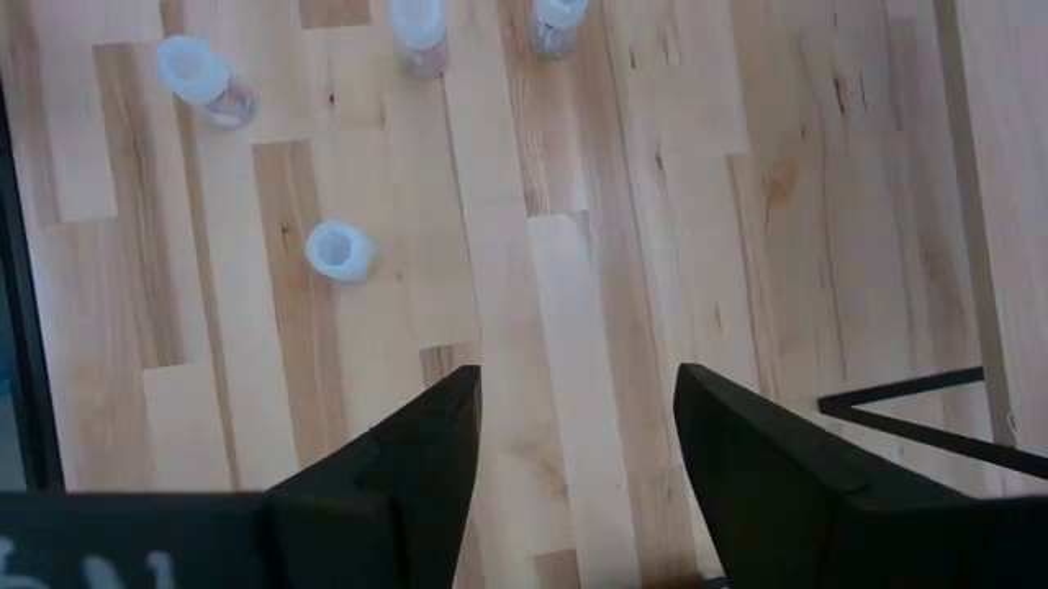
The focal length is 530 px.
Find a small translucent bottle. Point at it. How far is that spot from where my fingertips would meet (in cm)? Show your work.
Where the fingertips would meet: pixel (581, 390), depth ≈ 10.9 cm
Small translucent bottle: pixel (198, 79), depth ≈ 29.6 cm
Ahead = object depth − fingertip depth = 29.6 − 10.9 = 18.7 cm
Right of the fingertips ≈ -19.7 cm
Down from the fingertips ≈ -14.2 cm
Total distance = √(ahead² + right² + down²) = √(18.7² + (-19.7)² + (-14.2)²) = 30.6 cm
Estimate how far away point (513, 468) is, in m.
0.375
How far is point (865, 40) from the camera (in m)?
0.417
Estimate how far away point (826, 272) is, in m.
0.410
